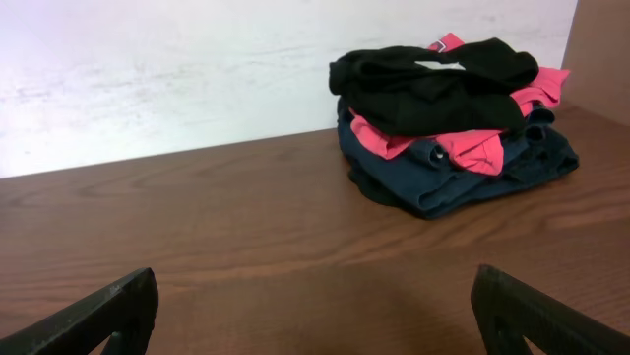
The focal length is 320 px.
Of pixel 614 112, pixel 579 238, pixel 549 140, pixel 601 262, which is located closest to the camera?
pixel 601 262

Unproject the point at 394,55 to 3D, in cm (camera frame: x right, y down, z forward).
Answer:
(10.6, -15.4, 40.8)

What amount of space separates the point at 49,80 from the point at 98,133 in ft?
0.359

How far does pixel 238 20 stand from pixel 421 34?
313 millimetres

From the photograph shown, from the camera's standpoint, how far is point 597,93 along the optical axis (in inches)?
21.47

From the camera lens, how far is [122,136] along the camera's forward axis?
0.594 meters

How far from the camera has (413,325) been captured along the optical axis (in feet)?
0.857

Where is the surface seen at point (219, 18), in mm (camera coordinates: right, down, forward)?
(-150, -254, 512)

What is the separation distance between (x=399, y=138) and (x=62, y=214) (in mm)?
494

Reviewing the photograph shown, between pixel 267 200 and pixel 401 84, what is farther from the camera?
pixel 267 200

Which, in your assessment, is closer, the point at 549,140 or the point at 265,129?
the point at 549,140

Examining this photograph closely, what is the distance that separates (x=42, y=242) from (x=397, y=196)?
1.518ft

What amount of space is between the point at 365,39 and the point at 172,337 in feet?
1.680

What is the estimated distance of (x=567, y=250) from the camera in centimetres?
30.7

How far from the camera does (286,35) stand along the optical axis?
0.535m

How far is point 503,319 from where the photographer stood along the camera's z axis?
0.261ft

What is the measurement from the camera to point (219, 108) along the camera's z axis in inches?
23.04

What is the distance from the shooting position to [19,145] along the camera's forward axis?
58.4cm

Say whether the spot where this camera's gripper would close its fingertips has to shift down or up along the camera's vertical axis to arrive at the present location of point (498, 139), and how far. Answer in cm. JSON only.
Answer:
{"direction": "up", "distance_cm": 7.3}

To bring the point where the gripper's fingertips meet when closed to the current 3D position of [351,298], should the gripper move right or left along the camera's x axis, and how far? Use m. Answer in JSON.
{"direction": "right", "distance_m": 0.037}

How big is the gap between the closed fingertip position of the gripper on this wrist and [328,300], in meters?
0.213

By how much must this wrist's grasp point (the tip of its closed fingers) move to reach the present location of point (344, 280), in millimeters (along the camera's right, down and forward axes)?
(31, 66, 214)

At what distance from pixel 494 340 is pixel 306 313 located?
0.723ft

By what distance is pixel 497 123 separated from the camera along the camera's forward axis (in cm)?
33.5

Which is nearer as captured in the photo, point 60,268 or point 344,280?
point 344,280

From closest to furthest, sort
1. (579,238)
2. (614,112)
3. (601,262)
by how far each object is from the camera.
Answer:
(601,262), (579,238), (614,112)

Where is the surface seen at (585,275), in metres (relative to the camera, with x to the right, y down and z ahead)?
(0.244, 0.089, 0.283)
